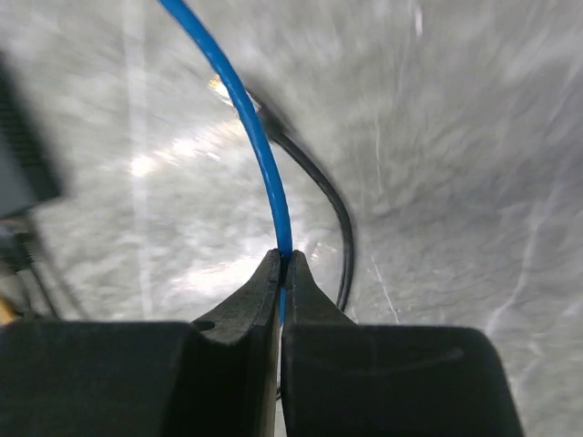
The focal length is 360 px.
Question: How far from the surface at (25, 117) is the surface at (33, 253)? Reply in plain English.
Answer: Roughly 0.095 m in a straight line.

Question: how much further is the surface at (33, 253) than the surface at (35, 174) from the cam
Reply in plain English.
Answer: Just about 0.033 m.

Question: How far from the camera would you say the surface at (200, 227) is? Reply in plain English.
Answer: 0.223 m, roughly.

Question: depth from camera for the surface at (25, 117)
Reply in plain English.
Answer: The depth is 0.227 m.

